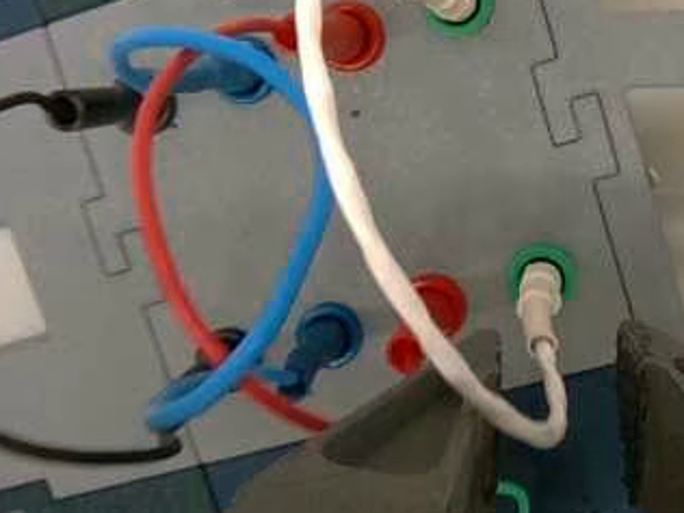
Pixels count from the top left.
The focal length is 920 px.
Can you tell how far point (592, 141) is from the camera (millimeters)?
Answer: The depth is 170 mm.
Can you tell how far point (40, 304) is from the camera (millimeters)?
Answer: The depth is 213 mm.
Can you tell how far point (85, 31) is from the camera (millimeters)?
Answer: The depth is 195 mm.
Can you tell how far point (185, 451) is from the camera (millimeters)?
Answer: The depth is 210 mm.
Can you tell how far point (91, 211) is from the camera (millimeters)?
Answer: The depth is 204 mm.
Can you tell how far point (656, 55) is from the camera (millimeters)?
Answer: The depth is 164 mm.
